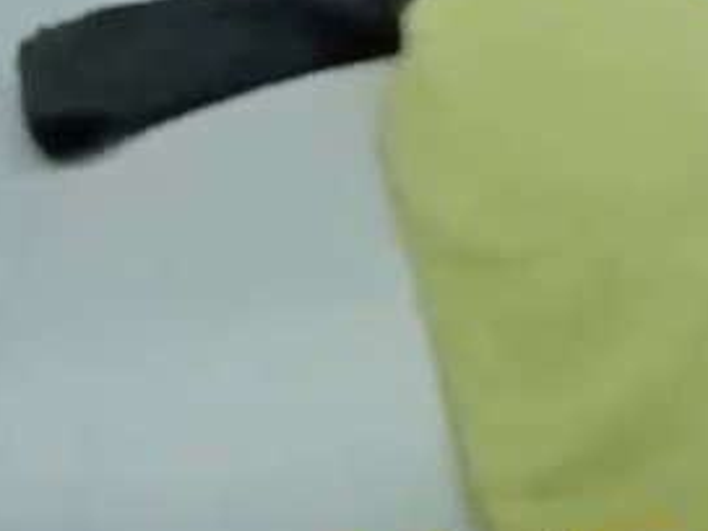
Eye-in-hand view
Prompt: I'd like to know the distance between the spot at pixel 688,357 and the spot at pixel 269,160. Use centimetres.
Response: 16.8 cm.

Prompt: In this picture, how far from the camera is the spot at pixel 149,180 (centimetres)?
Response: 21.2 cm.

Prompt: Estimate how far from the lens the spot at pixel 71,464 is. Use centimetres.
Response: 14.4 cm.

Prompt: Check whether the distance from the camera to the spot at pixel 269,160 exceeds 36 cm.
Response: No.

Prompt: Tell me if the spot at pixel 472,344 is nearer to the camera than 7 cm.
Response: No.

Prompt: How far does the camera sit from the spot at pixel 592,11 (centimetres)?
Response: 28.8 cm.

